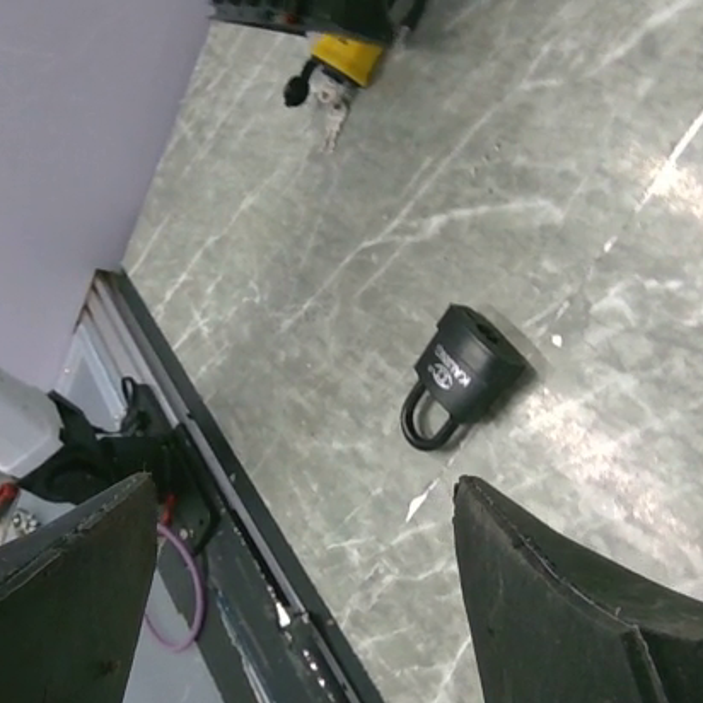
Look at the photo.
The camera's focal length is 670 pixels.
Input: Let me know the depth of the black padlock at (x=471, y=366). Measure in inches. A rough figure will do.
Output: About 15 in.
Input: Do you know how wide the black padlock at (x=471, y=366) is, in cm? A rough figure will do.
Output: About 5 cm.
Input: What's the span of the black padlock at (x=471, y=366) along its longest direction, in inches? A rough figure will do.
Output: About 3 in.
